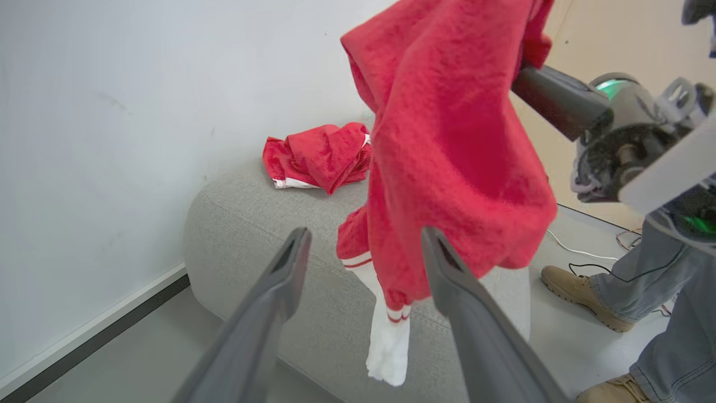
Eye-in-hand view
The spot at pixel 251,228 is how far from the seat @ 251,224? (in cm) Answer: 0.6 cm
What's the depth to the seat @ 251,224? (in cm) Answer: 40.0 cm
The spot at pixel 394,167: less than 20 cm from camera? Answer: yes
